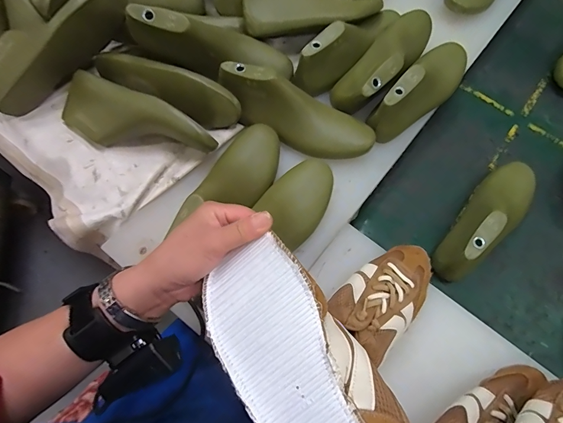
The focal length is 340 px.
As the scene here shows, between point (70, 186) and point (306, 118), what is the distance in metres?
0.36

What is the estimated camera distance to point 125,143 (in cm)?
53.5

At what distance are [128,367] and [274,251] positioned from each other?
160mm

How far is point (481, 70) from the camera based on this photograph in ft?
2.25

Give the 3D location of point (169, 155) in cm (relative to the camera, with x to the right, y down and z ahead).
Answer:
(-17.0, -8.5, 53.2)

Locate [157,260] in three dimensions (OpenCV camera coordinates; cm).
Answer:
(-9.7, 3.9, 27.6)

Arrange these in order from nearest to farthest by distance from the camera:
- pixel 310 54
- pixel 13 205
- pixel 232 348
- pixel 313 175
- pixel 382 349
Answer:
pixel 232 348 → pixel 382 349 → pixel 313 175 → pixel 310 54 → pixel 13 205

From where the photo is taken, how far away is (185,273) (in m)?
0.27

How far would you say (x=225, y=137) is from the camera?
550 mm

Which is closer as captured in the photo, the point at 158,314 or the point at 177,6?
the point at 158,314

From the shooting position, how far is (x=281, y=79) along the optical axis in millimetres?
497

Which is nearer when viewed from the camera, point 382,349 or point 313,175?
point 382,349

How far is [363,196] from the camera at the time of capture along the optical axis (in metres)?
0.53

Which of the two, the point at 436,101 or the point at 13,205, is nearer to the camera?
the point at 436,101

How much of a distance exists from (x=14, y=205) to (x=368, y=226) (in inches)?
48.92

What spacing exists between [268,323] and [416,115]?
447 millimetres

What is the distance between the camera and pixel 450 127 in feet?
2.07

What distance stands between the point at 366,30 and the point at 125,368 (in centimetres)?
60.1

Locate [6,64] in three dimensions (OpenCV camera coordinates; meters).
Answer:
(-0.406, -0.217, 0.531)

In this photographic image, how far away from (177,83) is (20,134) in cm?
26.4

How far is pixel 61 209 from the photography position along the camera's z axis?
529 millimetres

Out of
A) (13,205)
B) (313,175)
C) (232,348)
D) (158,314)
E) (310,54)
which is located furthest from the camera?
(13,205)

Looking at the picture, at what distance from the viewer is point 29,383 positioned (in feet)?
0.92
